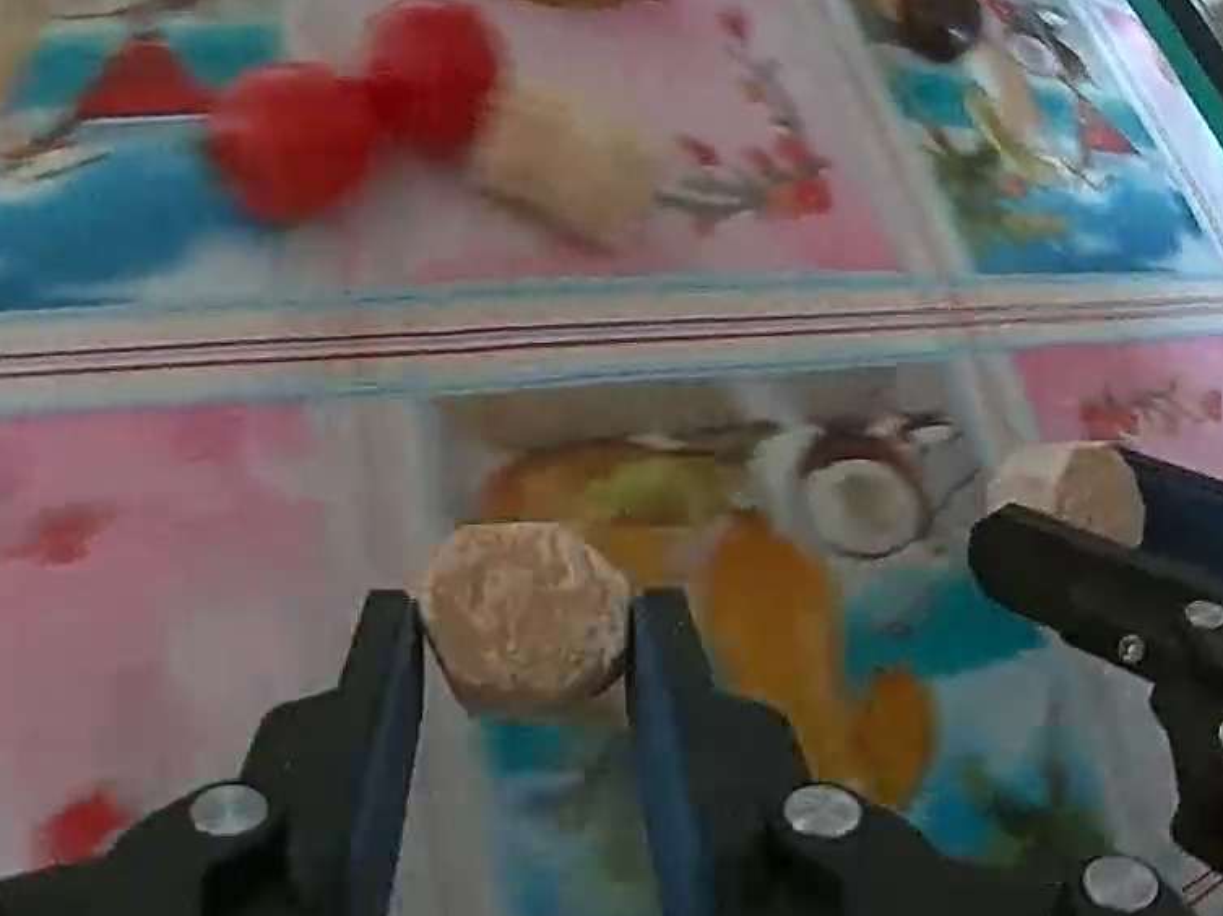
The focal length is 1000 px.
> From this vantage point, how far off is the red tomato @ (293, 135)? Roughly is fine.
0.17 m
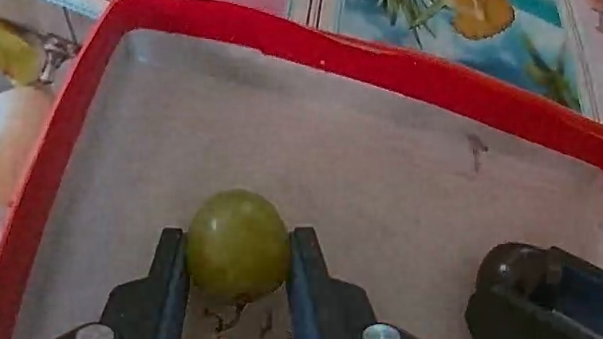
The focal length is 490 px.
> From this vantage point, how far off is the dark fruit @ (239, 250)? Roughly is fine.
0.11 m
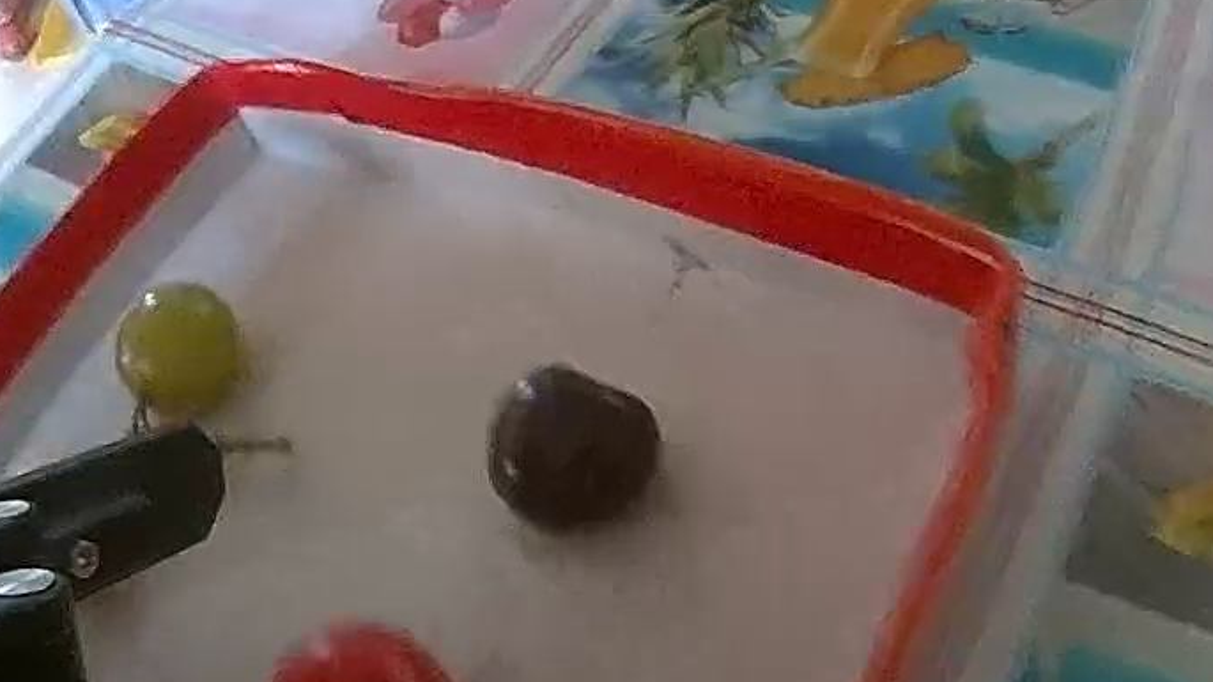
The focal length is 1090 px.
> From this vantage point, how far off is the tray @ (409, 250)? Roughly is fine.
0.23 m
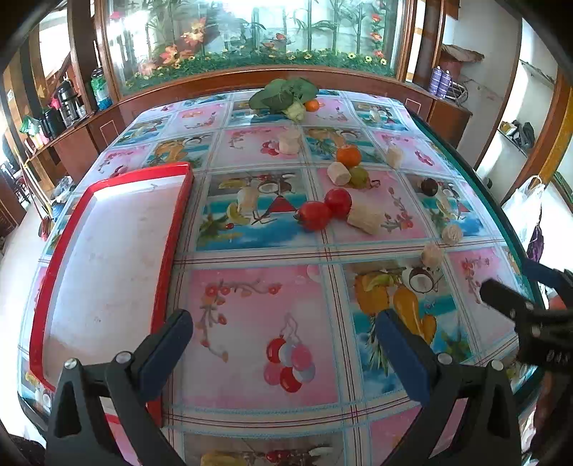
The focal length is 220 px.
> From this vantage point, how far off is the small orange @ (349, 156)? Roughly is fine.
0.27 m
